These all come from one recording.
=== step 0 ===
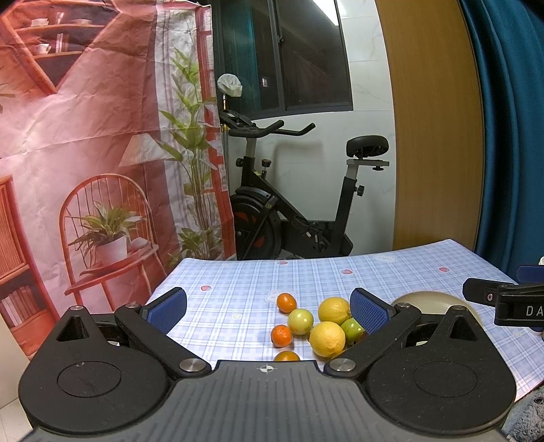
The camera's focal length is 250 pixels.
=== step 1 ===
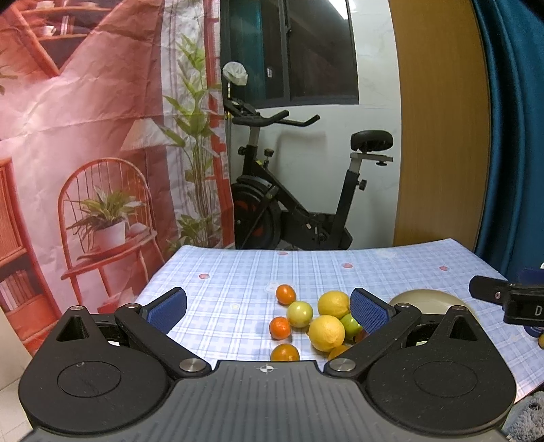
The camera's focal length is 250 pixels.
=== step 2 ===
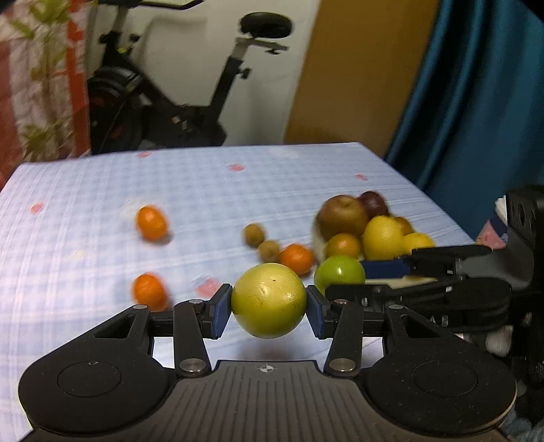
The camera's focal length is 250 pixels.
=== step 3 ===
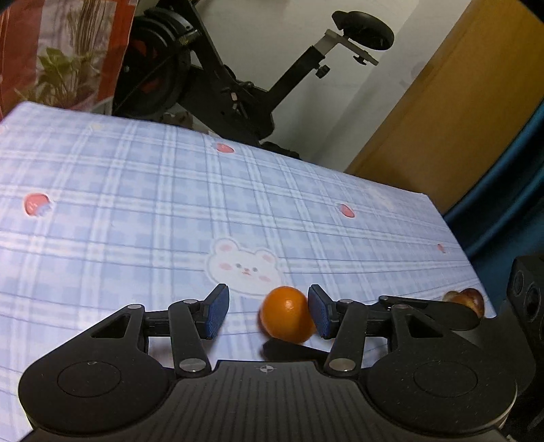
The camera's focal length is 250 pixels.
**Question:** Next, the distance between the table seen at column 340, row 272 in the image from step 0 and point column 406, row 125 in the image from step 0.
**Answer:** roughly 502 mm

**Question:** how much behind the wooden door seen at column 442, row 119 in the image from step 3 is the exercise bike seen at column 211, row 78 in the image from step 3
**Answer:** I'd say 306 mm.

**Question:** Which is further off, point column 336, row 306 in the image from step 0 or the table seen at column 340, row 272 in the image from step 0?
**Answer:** It would be the table seen at column 340, row 272 in the image from step 0.

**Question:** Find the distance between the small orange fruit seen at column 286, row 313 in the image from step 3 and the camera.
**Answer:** It's about 154 mm away.

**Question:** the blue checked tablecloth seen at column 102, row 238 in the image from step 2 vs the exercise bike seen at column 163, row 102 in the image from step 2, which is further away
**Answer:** The exercise bike, by depth.

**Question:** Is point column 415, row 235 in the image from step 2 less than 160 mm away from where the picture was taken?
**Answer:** no

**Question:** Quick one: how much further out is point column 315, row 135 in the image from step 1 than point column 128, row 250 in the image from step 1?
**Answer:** 529 mm farther.

